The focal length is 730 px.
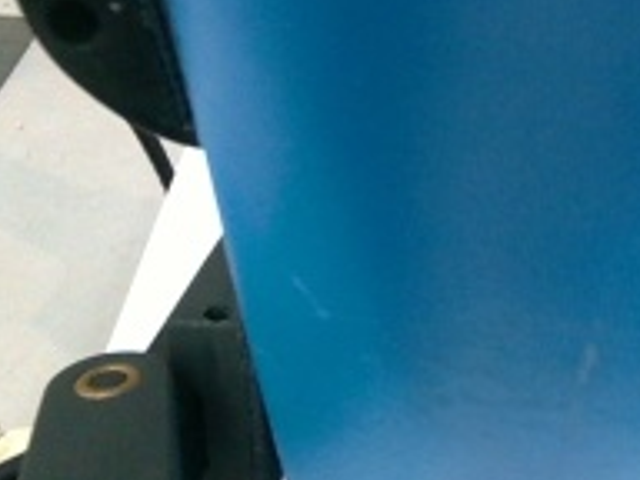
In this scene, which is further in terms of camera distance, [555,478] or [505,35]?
[555,478]

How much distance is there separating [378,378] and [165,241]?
0.304m

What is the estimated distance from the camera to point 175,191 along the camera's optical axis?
1.235 feet

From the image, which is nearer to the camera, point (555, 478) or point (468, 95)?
point (468, 95)

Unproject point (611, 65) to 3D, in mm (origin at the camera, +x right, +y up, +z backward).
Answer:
(16, 10, -38)

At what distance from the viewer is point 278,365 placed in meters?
0.066

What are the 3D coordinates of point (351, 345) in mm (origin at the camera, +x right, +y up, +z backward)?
(3, -8, -58)

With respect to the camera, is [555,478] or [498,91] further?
[555,478]

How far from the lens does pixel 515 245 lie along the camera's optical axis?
0.047m

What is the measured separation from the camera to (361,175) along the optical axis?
0.046 metres

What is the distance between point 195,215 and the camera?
0.365 meters

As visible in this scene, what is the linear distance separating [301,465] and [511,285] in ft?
0.118

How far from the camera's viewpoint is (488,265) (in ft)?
0.160

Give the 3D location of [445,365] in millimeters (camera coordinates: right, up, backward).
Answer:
(10, -10, -56)

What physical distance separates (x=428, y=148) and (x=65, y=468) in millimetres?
42

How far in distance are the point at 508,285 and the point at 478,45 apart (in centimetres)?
1.8

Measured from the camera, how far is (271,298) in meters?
0.060

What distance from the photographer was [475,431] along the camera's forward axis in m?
0.061

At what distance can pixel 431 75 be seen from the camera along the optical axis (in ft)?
0.132

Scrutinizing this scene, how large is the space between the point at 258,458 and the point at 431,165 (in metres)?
0.049
